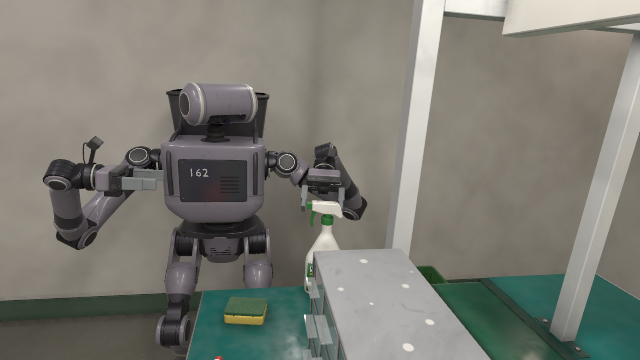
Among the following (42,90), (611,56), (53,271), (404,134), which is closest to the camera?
(404,134)

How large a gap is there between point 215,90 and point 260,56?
2.231 feet

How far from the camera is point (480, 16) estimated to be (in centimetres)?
60.8

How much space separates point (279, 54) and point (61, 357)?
177.0 cm

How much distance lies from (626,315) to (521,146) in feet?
4.29

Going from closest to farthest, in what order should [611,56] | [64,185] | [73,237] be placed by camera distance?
[64,185]
[73,237]
[611,56]

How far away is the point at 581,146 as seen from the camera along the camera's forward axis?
217.1 centimetres

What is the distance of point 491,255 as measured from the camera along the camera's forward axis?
2297 millimetres

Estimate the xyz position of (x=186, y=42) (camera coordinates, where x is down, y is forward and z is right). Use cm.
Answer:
(-63.9, 164.8, -62.0)

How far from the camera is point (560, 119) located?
2.09 metres

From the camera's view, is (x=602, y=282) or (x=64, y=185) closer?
(x=64, y=185)

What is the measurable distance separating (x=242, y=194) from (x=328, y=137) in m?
0.78

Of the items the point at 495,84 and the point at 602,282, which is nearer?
the point at 602,282

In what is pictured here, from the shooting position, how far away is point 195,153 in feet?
3.84

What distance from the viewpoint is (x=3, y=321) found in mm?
1873

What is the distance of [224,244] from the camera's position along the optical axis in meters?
1.44

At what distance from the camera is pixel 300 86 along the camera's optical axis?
5.875 feet

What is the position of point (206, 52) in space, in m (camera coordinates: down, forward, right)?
(-0.602, 1.674, -0.536)

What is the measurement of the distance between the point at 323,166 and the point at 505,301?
649 mm

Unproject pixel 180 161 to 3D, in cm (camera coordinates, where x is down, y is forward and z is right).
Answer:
(-6.1, 116.7, -45.9)

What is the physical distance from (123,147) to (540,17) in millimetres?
1767

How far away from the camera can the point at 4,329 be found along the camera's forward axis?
1819 millimetres

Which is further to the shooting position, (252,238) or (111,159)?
(111,159)
